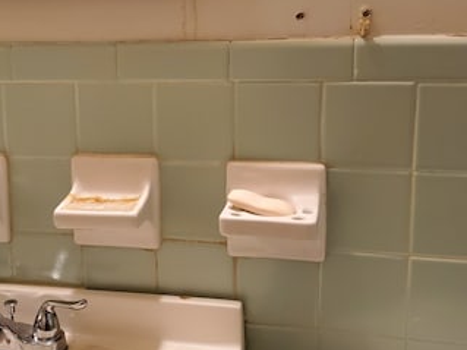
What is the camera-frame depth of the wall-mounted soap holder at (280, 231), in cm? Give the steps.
Edge pixels: (219, 214), (326, 214)
Actual size parallel to the image plane ≈ 14.0 cm
Size in pixels = 326 - 219 = 107 px
Focal length ≈ 710 px
Distance = focal length * actual size / size in pixels = 710 * 14.0 / 107 = 92.9 cm
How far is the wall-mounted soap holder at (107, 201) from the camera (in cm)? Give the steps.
Edge pixels: (53, 210), (160, 210)
Actual size parallel to the image plane ≈ 14.8 cm
Size in pixels = 160 - 53 = 107 px
Distance = focal length * actual size / size in pixels = 710 * 14.8 / 107 = 98.2 cm
